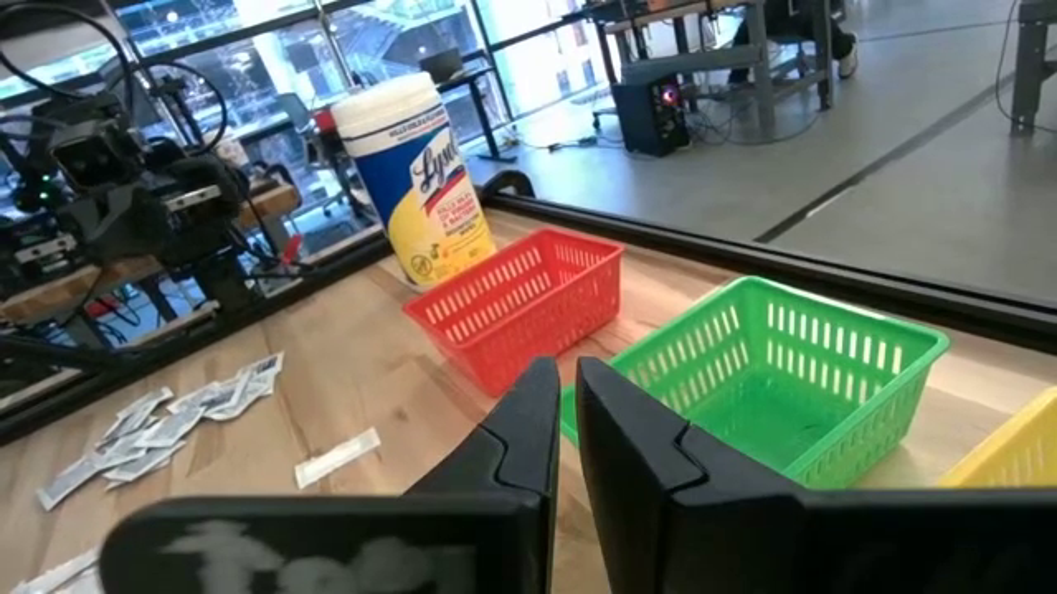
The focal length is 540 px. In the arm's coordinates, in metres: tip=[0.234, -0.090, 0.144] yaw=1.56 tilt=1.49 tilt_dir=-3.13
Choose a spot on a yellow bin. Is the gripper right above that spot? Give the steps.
Yellow bin: pixel (1011, 461)
Going straight down, the gripper lands: below the picture
Error right in the picture ≈ 0.126 m
Error up in the picture ≈ 0.052 m
Picture right, in the arm's axes = (cos(yaw), sin(yaw)) = (cos(1.56), sin(1.56)) = (0.011, 1.000)
Picture up, in the arm's axes = (-sin(yaw), cos(yaw)) = (-1.000, 0.011)
Move = error right × picture right + error up × picture up = 0.126 × (0.011, 1.000) + 0.052 × (-1.000, 0.011) = (-0.051, 0.127) m
Goal = tip + move = (0.234, -0.090) + (-0.051, 0.127) = (0.183, 0.037) m
Distance to move = √((-0.051)² + 0.127²) = 0.137 m
Lined up (within 0.02 m)? 0.137 ≥ 0.02, so no
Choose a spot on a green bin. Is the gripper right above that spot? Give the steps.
Green bin: pixel (786, 368)
Going straight down, the gripper lands: below the picture
Error right in the picture ≈ 0.095 m
Error up in the picture ≈ 0.168 m
Picture right, in the arm's axes = (cos(yaw), sin(yaw)) = (cos(1.56), sin(1.56)) = (0.011, 1.000)
Picture up, in the arm's axes = (-sin(yaw), cos(yaw)) = (-1.000, 0.011)
Move = error right × picture right + error up × picture up = 0.095 × (0.011, 1.000) + 0.168 × (-1.000, 0.011) = (-0.167, 0.097) m
Goal = tip + move = (0.234, -0.090) + (-0.167, 0.097) = (0.067, 0.007) m
Distance to move = √((-0.167)² + 0.097²) = 0.193 m
Lined up (within 0.02 m)? 0.193 ≥ 0.02, so no
